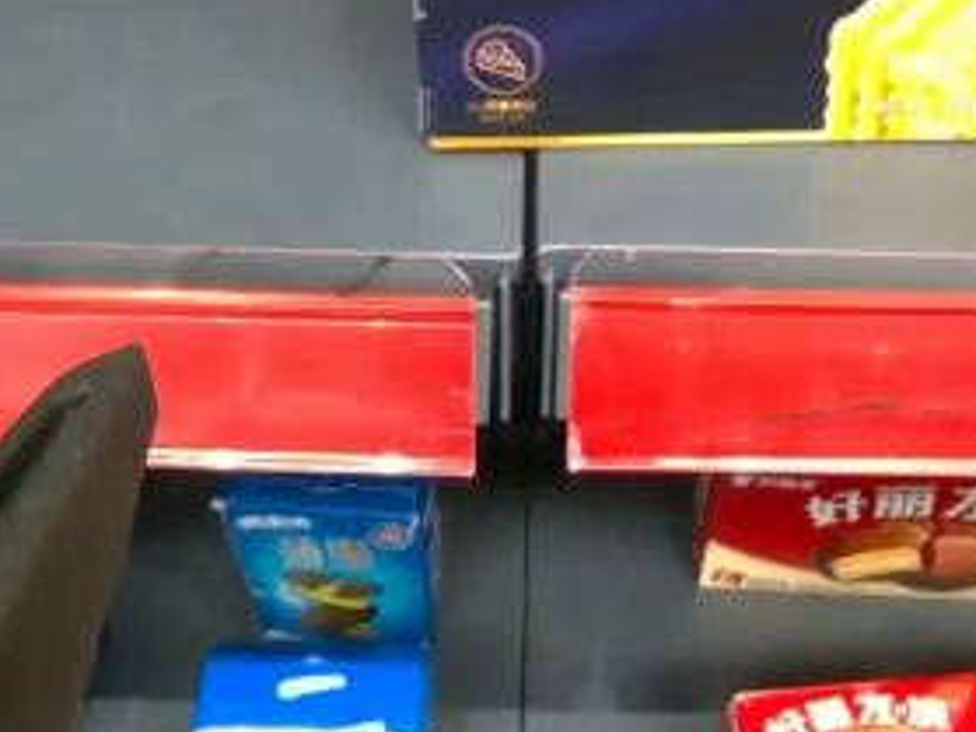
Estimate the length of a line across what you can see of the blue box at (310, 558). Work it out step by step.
Actual size ≈ 10.3 cm
Edges: (239, 558), (435, 558)
Size in the image = 435 − 239 = 196 px
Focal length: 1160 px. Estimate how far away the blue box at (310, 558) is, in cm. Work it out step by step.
Distance = focal length × actual size ÷ size in the image = 1160 × 10.3 ÷ 196 = 61.0 cm
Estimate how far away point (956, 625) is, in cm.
65.4
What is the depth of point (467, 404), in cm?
25.8
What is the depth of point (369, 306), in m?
0.248
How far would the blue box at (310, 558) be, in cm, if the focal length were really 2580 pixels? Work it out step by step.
Distance = focal length × actual size ÷ size in the image = 2580 × 10.3 ÷ 196 = 135.6 cm
